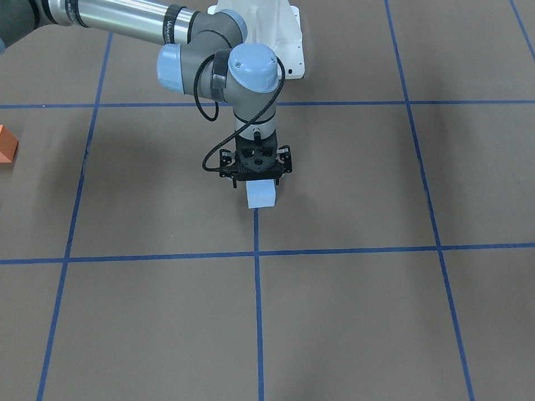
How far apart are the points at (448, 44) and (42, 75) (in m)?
1.11
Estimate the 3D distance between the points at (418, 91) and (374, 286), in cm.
55.3
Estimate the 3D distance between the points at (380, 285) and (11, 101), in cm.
98.6
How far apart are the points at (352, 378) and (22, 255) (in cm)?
71.4
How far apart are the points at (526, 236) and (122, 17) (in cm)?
95.6
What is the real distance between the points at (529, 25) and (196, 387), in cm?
134.5
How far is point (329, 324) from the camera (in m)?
0.78
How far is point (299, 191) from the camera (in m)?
0.90
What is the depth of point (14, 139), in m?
0.91
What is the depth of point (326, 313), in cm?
78.7
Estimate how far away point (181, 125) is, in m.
0.96
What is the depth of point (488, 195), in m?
0.92
